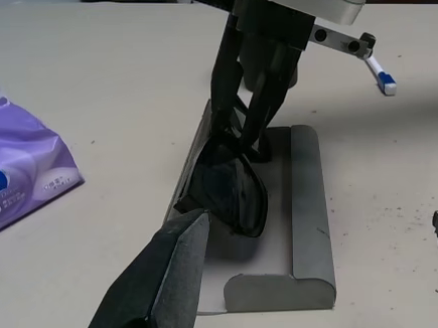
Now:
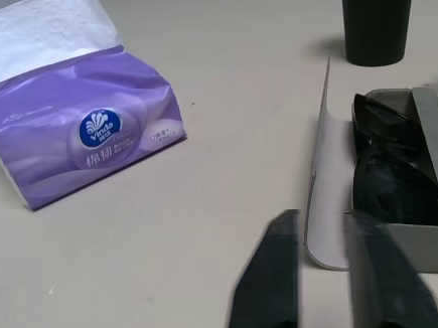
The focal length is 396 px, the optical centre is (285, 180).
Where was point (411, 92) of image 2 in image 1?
[290, 130]
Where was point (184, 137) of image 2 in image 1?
[82, 181]
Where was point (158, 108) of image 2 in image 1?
[48, 159]
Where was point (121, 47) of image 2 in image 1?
[4, 99]
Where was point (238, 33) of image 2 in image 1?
[143, 58]
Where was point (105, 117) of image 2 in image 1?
out of view
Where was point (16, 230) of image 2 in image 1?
out of view
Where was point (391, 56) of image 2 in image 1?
[283, 83]
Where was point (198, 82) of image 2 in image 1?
[99, 116]
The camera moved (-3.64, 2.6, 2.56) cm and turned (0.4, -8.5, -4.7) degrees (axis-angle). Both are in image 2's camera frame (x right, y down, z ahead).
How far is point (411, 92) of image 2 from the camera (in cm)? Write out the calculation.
In image 1: (290, 130)
Lens distortion: small
Corrected for the turn = (290, 130) rotated by (-0.4, 8.5, 4.7) degrees = (353, 135)
Parallax in x = 353 - 411 = -58 px
Pixels from centre = 353 - 285 = 68 px
Depth = (focal length * move right - pixels from centre * move ahead) / parallax = (396 * (-3.64) - 68 * 2.56) / (-58) = (-1441.44 - 174.08) / (-58) = -1615.52 / (-58) = 27.9 cm
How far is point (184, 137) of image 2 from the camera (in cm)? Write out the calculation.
In image 1: (82, 181)
Lens distortion: small
Corrected for the turn = (82, 181) rotated by (-0.4, 8.5, 4.7) degrees = (152, 170)
Parallax in y = 170 - 137 = 33 px
Pixels from centre = 170 - 180 = -10 px
Depth = (focal length * move down - pixels from centre * move ahead) / parallax = (396 * 2.6 - (-10) * 2.56) / 33 = (1029.6 - (-25.6)) / 33 = 1055.2 / 33 = 32.0 cm
